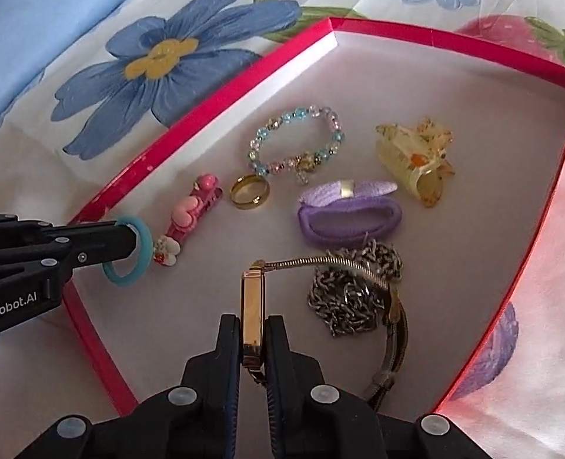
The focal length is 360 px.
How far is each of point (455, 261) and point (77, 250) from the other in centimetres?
17.4

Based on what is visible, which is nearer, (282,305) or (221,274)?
(282,305)

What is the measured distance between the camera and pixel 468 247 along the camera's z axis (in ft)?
0.479

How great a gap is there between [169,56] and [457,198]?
0.310 metres

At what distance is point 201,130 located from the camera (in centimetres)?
23.9

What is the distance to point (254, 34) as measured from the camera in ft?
0.990

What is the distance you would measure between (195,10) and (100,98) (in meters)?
0.160

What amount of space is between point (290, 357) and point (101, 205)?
0.170 m

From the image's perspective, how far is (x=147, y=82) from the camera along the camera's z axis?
31.3 centimetres

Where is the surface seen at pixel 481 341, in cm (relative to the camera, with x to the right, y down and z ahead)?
(6.2, 3.4, 9.6)

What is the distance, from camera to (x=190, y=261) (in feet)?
0.609

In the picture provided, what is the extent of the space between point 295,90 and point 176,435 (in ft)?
0.794

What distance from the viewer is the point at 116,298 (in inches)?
7.21

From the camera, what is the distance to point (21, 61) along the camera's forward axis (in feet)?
1.294

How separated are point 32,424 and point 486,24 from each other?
1.345ft

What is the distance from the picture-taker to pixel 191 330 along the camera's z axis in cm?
16.0

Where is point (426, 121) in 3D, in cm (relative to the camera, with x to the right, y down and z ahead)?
(7.2, -5.2, 16.3)

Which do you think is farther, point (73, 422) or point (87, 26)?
point (87, 26)

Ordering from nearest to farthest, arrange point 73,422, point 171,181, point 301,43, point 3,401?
1. point 73,422
2. point 3,401
3. point 171,181
4. point 301,43

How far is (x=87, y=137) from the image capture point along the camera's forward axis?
0.289 meters

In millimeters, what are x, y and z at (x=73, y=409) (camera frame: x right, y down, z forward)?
(-93, 82, 129)

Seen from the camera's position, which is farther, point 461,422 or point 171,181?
point 171,181

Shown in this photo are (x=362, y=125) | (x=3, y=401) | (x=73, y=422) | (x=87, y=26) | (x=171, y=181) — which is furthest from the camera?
(x=87, y=26)
